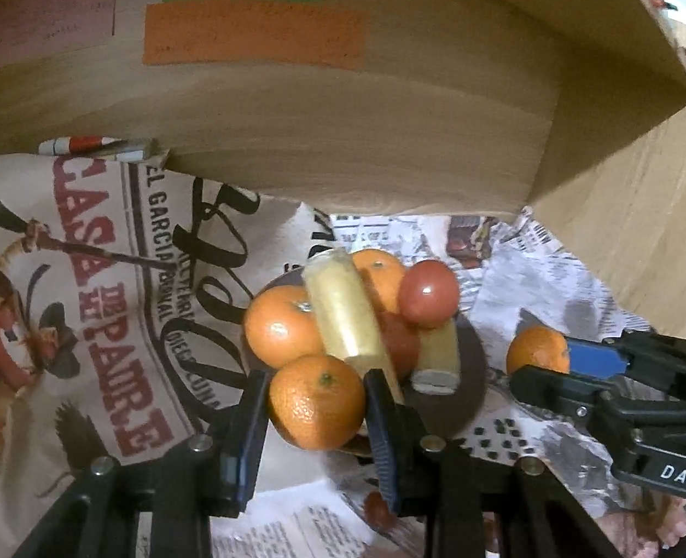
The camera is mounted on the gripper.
[request] How far is the dark round plate at (449, 410) to point (355, 91)? Reply in plain English.
[reply] 29.9cm or so.
[request] How far is point (314, 416) to point (485, 477)? Reply in plain English.
[reply] 5.3cm or so.
[request] How far is point (408, 449) to point (458, 429)? Reply in plain English.
[reply] 16.0cm or so.
[request] How far is point (318, 338) to point (452, 195)? Reply in plain English.
[reply] 30.7cm or so.
[request] Which is closest to the camera between the dark round plate at (449, 410) and point (485, 477)? Reply in plain English.
[reply] That would be point (485, 477).
[request] Of point (458, 429) and point (408, 449), which is a longer way from the camera? Reply in plain English.
[reply] Point (458, 429) sits farther back.
